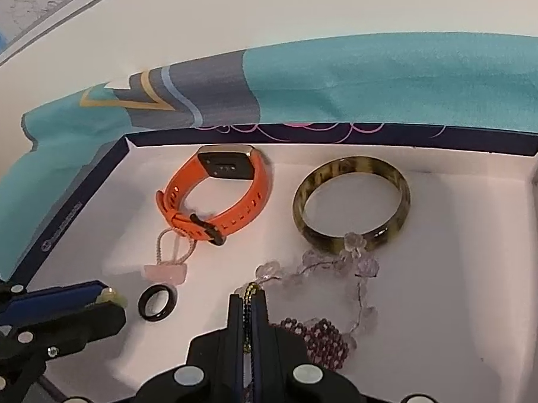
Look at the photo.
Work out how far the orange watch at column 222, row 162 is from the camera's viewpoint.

8.9 in.

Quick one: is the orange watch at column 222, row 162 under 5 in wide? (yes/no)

Yes.

